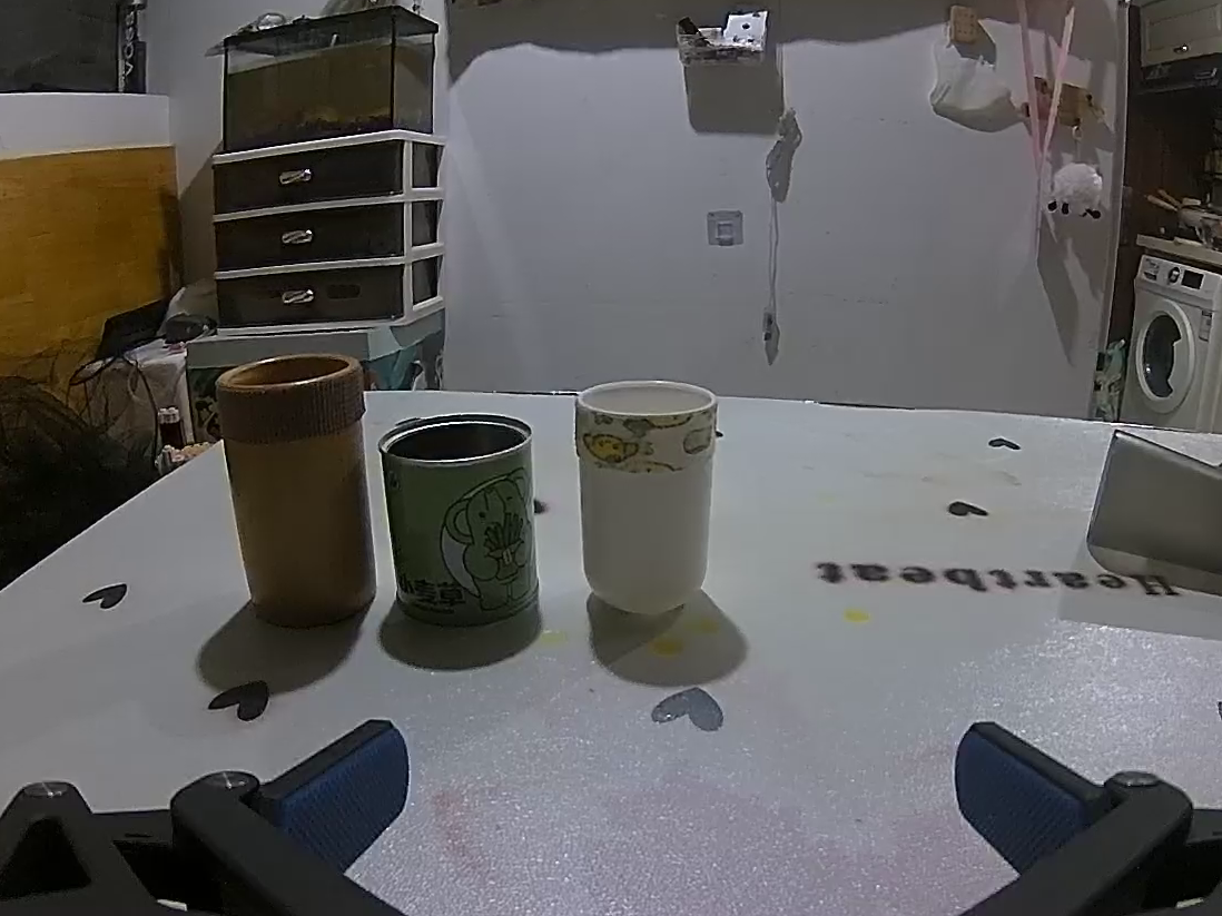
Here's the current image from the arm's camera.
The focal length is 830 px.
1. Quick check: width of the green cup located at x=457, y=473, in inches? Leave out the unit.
2.7
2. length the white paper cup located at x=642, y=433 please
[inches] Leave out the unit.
4.3
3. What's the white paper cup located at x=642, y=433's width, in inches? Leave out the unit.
2.3
